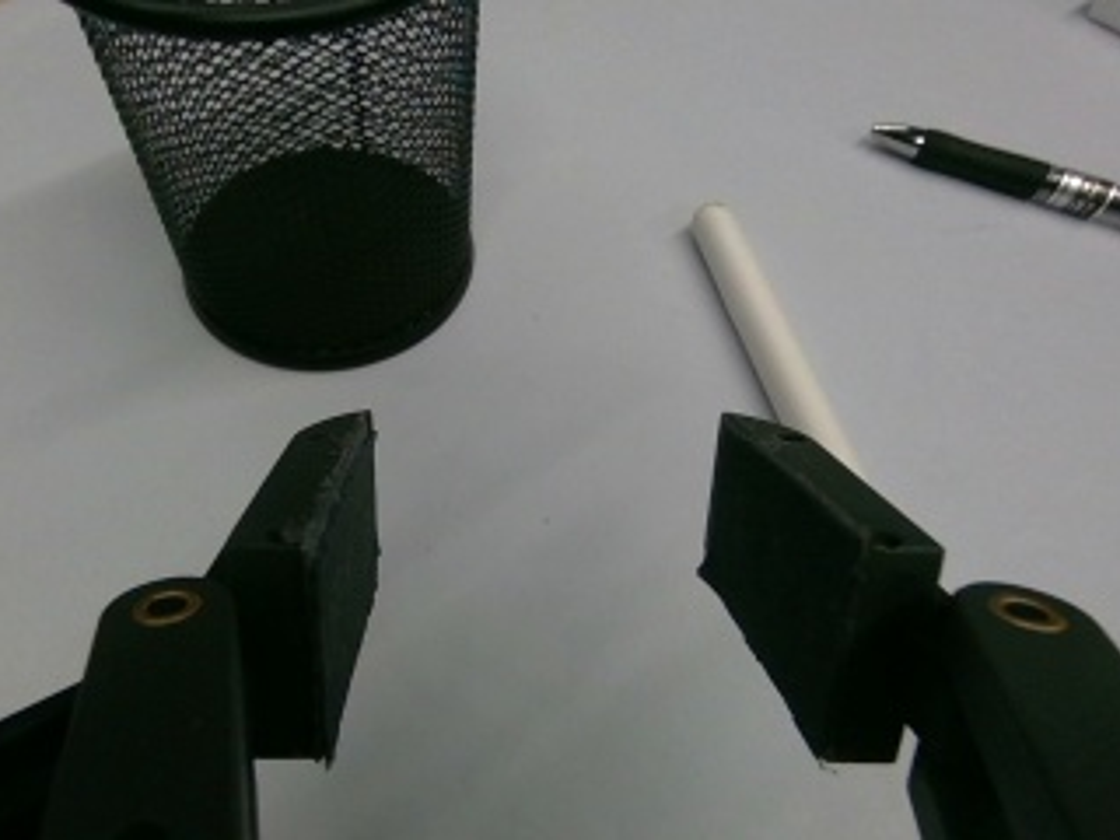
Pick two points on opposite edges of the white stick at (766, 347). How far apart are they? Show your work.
Actual size ~ 1.4 cm
Endpoints: (745, 358), (795, 333)
Size in pixels = sqrt((795 - 745)**2 + (358 - 333)**2) = 56 px
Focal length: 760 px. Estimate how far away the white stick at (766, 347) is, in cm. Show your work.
Distance from the camera = focal length * actual size / size in pixels = 760 * 1.4 / 56 = 19.0 cm
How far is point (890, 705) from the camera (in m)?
0.074
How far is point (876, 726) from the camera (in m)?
0.075
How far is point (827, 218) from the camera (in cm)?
24.3
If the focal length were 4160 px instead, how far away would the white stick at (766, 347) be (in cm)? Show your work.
Distance from the camera = focal length * actual size / size in pixels = 4160 * 1.4 / 56 = 104.0 cm
